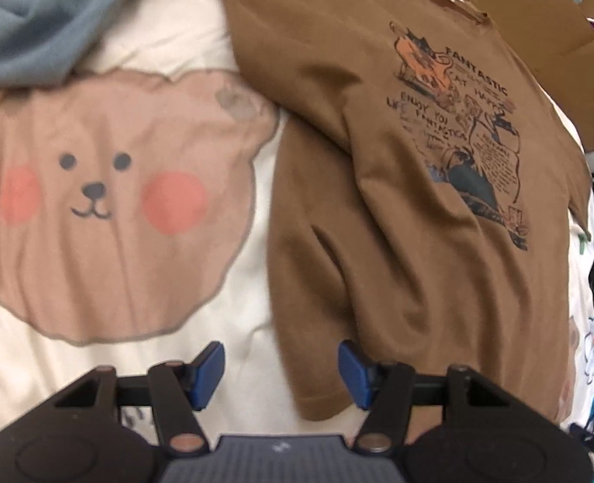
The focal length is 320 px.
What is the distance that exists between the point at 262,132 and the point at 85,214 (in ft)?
0.369

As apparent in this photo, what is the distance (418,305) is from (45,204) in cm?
23.8

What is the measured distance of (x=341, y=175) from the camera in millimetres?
200

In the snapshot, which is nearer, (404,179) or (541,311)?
(404,179)

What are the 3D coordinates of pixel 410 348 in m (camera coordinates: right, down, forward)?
(0.077, 0.070, 0.196)

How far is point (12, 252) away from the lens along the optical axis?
4.70 inches

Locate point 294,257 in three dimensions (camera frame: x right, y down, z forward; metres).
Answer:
(-0.001, 0.009, 0.177)

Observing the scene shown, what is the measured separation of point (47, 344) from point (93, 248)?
0.057 m

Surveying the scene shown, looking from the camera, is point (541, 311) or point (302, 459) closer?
point (302, 459)

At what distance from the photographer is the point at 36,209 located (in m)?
0.129

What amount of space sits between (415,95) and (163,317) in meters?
0.262

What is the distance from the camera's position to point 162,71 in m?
0.169

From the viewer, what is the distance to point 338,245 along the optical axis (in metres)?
0.188

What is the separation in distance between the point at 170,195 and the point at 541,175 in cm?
44.9

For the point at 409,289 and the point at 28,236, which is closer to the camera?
the point at 28,236

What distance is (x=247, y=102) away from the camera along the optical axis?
0.185 metres

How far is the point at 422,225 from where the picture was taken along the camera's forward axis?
218 millimetres

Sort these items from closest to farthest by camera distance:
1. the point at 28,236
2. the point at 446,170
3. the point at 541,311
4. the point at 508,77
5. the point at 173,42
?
the point at 28,236
the point at 173,42
the point at 446,170
the point at 541,311
the point at 508,77

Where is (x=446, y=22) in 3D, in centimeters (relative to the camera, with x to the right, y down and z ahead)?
(20.8, -30.6, 32.6)

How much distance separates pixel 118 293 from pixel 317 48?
216 millimetres

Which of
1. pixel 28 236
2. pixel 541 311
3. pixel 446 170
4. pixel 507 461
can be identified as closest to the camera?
pixel 507 461

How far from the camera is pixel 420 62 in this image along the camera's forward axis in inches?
10.45

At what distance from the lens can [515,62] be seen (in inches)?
15.51
